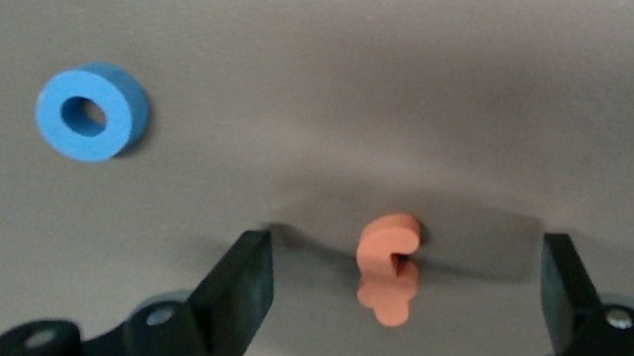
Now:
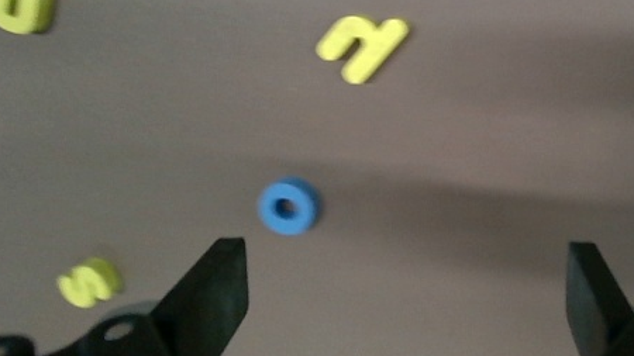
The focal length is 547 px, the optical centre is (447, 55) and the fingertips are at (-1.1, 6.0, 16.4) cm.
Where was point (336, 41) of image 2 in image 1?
out of view
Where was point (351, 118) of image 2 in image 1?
out of view
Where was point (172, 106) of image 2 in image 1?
out of view
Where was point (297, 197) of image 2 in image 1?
[111, 100]
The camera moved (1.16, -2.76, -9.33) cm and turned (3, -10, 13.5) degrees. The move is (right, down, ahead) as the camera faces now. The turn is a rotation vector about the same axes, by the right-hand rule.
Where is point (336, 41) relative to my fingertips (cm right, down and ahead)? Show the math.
In image 1: out of view, so can't triangulate
Depth: about 22.4 cm
Right of the camera = (x - centre x) * depth / focal length = (336 - 447) * 22.4 / 547 = -4.5 cm
Down from the camera = (y - centre y) * depth / focal length = (41 - 55) * 22.4 / 547 = -0.6 cm
Offset = (right, down, depth) - fingertips = (-4.5, -0.6, 22.4) - (-1.1, 6.0, 16.4) = (-3.4, -6.6, 6.0) cm
Would the fingertips close on that exact spot? no
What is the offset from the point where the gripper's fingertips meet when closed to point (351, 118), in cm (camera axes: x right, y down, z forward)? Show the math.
In image 1: out of view, so can't triangulate
Depth: about 23.8 cm
Right of the camera = (x - centre x) * depth / focal length = (351 - 447) * 23.8 / 547 = -4.2 cm
Down from the camera = (y - centre y) * depth / focal length = (118 - 55) * 23.8 / 547 = 2.7 cm
Offset = (right, down, depth) - fingertips = (-4.2, 2.7, 23.8) - (-1.1, 6.0, 16.4) = (-3.1, -3.3, 7.4) cm
Would the fingertips close on that exact spot? no
